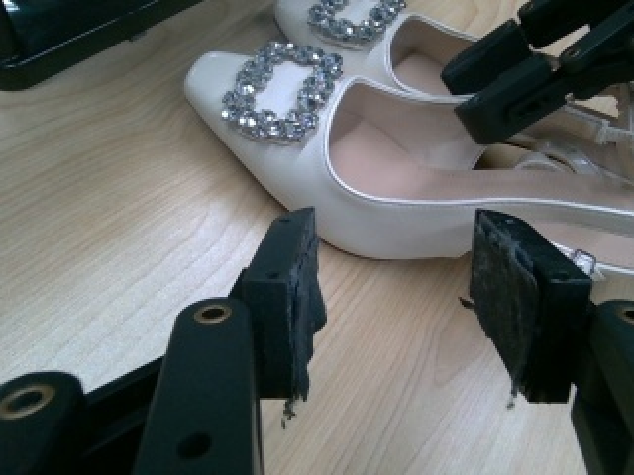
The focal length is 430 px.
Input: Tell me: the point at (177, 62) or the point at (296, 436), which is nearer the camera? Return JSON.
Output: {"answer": "point at (296, 436)"}
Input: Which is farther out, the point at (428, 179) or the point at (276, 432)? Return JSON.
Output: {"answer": "point at (428, 179)"}
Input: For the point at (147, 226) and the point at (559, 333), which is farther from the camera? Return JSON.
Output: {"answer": "point at (147, 226)"}
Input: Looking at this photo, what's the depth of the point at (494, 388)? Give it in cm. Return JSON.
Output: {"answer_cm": 19.9}
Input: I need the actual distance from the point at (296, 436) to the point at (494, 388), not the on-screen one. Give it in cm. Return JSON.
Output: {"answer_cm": 9.8}
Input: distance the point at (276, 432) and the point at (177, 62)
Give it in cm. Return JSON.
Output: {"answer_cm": 18.7}
